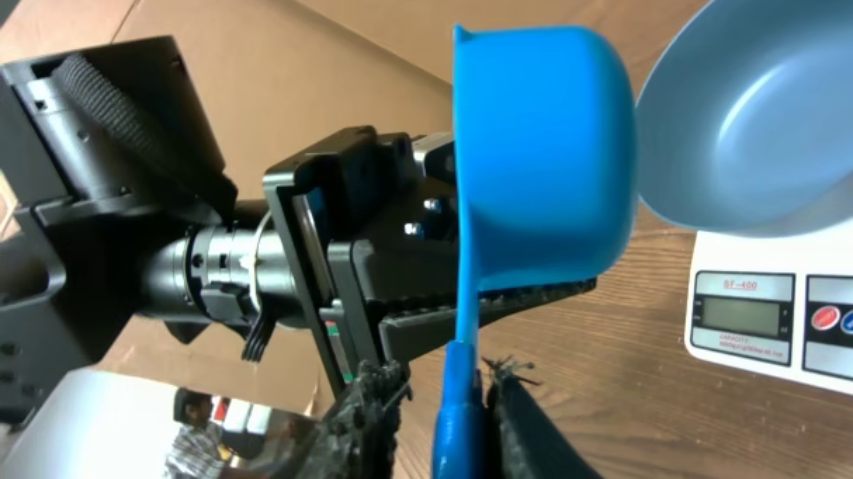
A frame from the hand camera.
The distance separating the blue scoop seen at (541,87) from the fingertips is 72 millimetres.
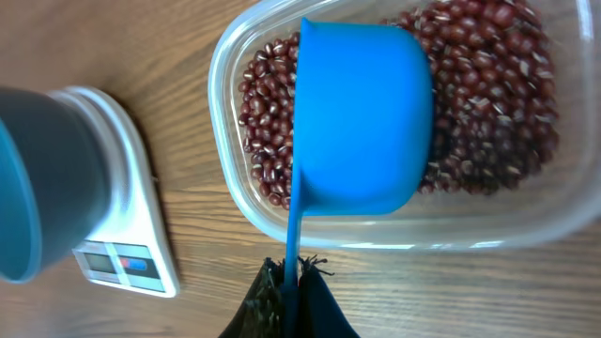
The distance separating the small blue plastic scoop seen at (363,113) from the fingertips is 57 millimetres.
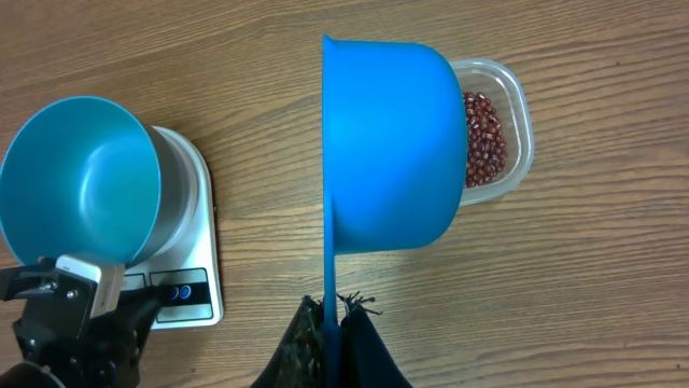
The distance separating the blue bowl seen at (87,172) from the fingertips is 390 millimetres.
